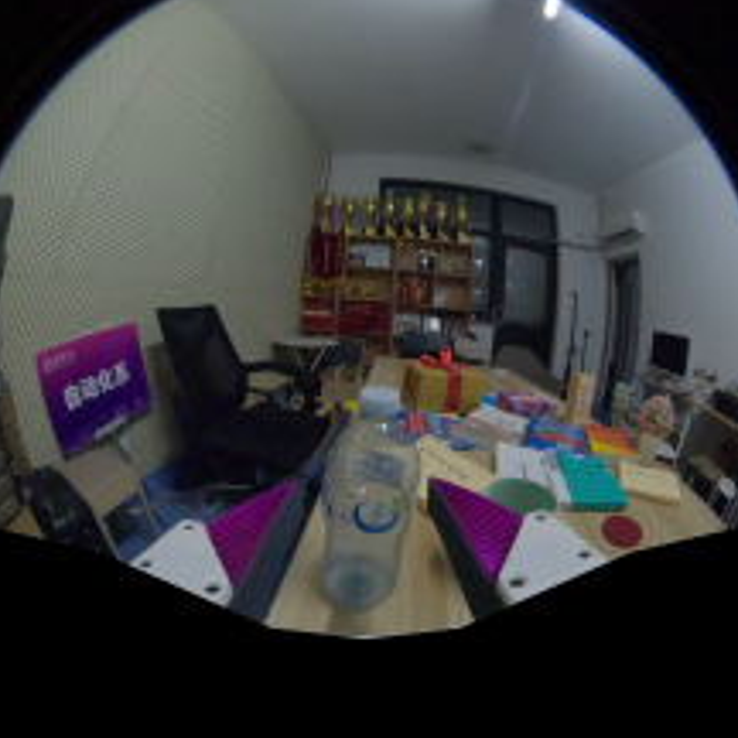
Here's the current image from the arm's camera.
Q1. How big is the depth gap between the black office chair at [223, 391] and point [551, 408]? Use m.
A1. 0.45

Q2. Range to the wooden table at [435, 589]? Use m.
A2. 0.24

Q3. Which of point [312, 155] and point [551, 302] is the camera farther from?
A3. point [551, 302]

Q4. Tell me the distance from the viewpoint to point [370, 309]. Use m.
A4. 3.27

Q5. In terms of depth, which comes first from the camera: point [247, 182] or point [473, 182]?
A5. point [247, 182]

Q6. What distance separates point [251, 210] from the camera? Use m.
A6. 1.88

Q7. Point [370, 309] to the wooden table at [435, 589], how far? Use m.
A7. 3.15

